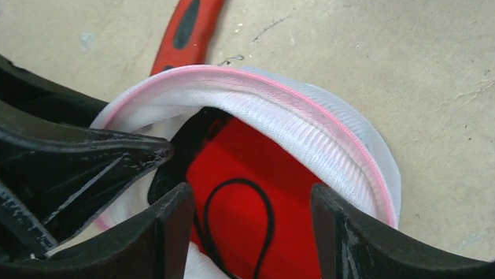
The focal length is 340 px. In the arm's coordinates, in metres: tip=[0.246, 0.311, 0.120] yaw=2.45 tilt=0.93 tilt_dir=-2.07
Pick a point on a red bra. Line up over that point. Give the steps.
Red bra: at (285, 165)
Where the gripper would land: (283, 179)
Gap right in the image ≈ 0.002 m
Gap up in the image ≈ 0.009 m
Image right, in the arm's axes = (cos(yaw), sin(yaw)) = (cos(2.45), sin(2.45)) = (-0.770, 0.638)
Image up, in the arm's axes = (-sin(yaw), cos(yaw)) = (-0.638, -0.770)
Move = gap right * image right + gap up * image up = 0.002 * (-0.770, 0.638) + 0.009 * (-0.638, -0.770) = (-0.007, -0.006) m
Goal = tip + move = (0.246, 0.311) + (-0.007, -0.006) = (0.239, 0.305) m
Length of the move = sqrt((-0.007)^2 + (-0.006)^2) = 0.009 m
Already lined up (within 0.02 m)? 0.009 < 0.02, so yes
